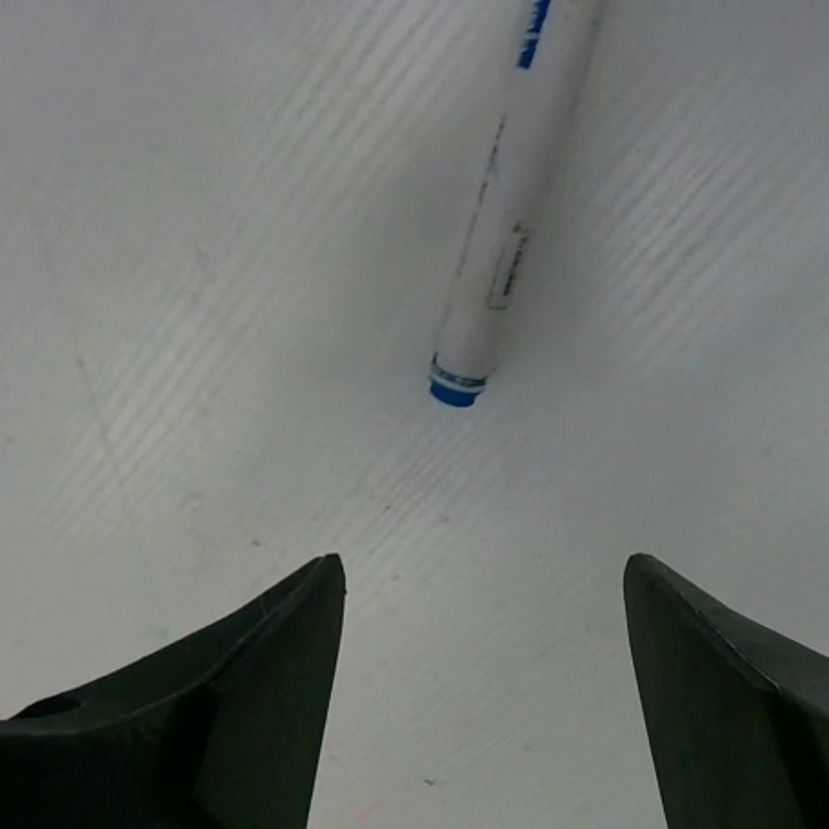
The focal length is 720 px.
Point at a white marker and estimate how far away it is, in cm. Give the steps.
Position in the image: (553, 53)
Edges: (480, 188), (541, 206)
Span in pixels = √((541 − 480)² + (206 − 188)²) = 64 px
Physical span ≈ 1.5 cm
Distance from the camera = focal length × physical span / span in pixels = 720 × 1.5 / 64 = 16.9 cm
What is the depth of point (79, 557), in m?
0.226
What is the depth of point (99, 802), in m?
0.056
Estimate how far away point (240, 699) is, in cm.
8.8
